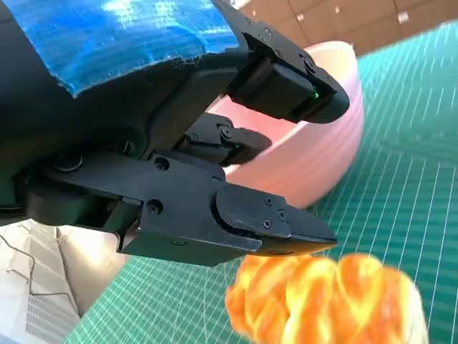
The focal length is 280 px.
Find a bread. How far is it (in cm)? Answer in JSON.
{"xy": [322, 302], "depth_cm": 13.8}
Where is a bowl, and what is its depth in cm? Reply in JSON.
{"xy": [322, 150], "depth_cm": 18.2}
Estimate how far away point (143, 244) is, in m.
0.072
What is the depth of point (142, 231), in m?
0.066
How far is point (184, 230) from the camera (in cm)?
7.2
